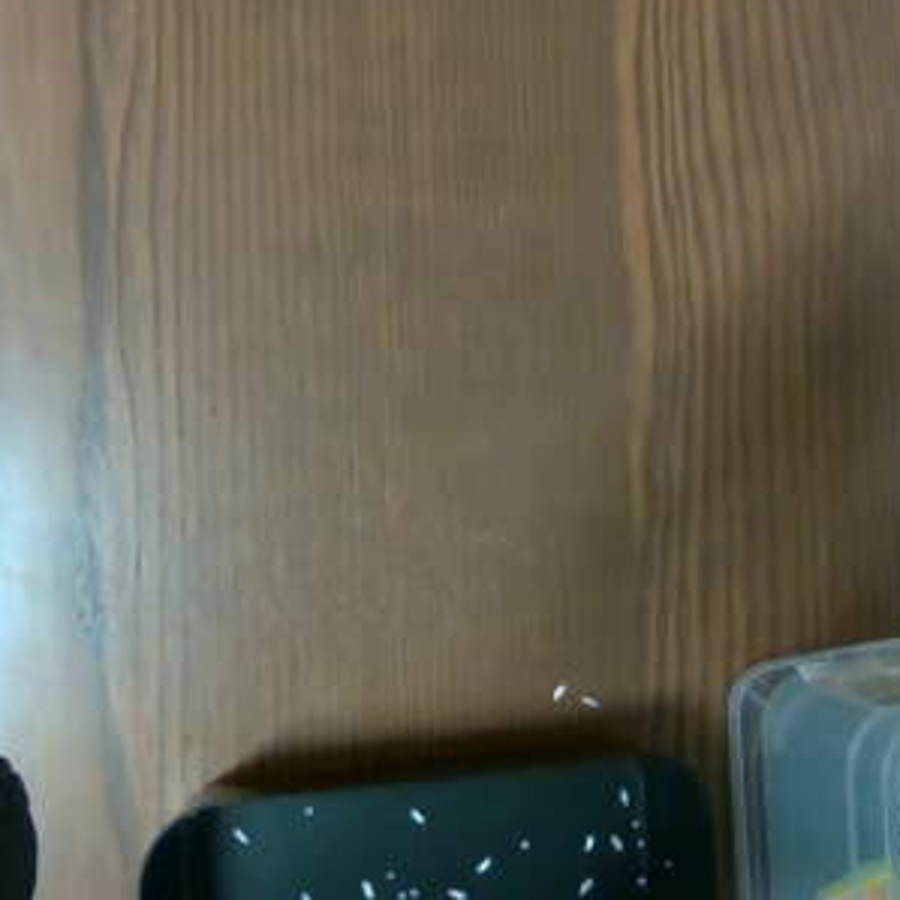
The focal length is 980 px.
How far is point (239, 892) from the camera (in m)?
0.337
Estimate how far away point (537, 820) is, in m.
0.359
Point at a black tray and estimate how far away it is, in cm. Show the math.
Pixel: (600, 823)
Endpoints: (142, 877), (711, 877)
Size in the image = 711 - 142 = 569 px
Real size: about 20.8 cm
Distance from the camera = focal length * real size / size in the image = 980 * 20.8 / 569 = 35.8 cm
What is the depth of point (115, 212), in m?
0.333
